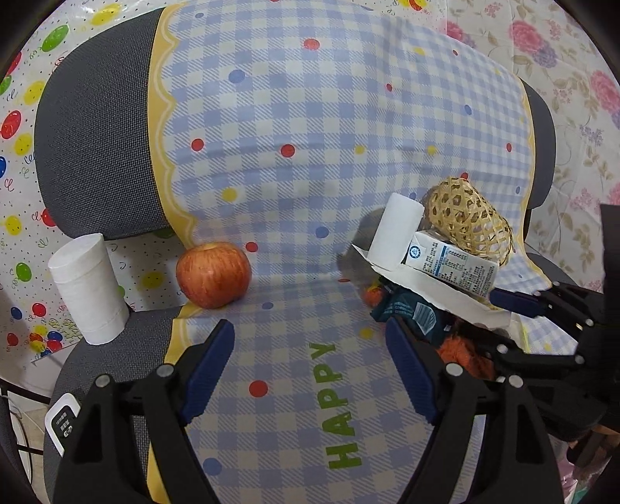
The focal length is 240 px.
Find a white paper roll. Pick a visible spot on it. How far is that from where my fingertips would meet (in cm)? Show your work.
Where the fingertips would meet: pixel (308, 323), depth ~ 13.1 cm
White paper roll: pixel (401, 217), depth ~ 20.3 cm
Forward = object depth - fingertip depth = 20.3 - 13.1 = 7.2 cm
Right of the fingertips ~ 8.4 cm
Down from the fingertips ~ -7.5 cm
Straight-line distance = sqrt(forward**2 + right**2 + down**2) = sqrt(7.2**2 + 8.4**2 + (-7.5)**2) = 13.4 cm
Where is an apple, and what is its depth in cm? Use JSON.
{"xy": [214, 273], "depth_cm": 21.9}
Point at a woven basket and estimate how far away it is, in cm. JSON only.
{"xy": [459, 212], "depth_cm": 21.8}
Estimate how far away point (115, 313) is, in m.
0.190
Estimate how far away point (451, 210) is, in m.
0.225
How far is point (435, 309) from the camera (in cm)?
16.1
